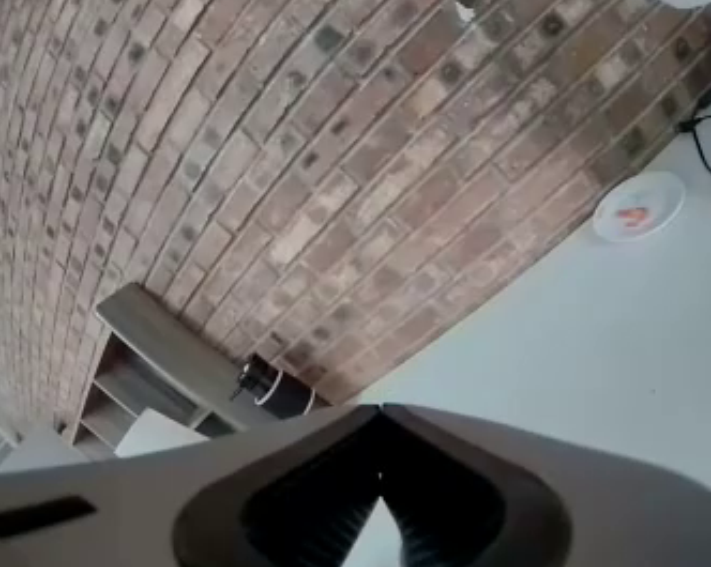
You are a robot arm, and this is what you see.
point (228,167) depth estimate	531 millimetres
real distance point (448,84) to point (519,360)	417 millimetres
measured distance point (309,46) to point (99,82)	447 millimetres
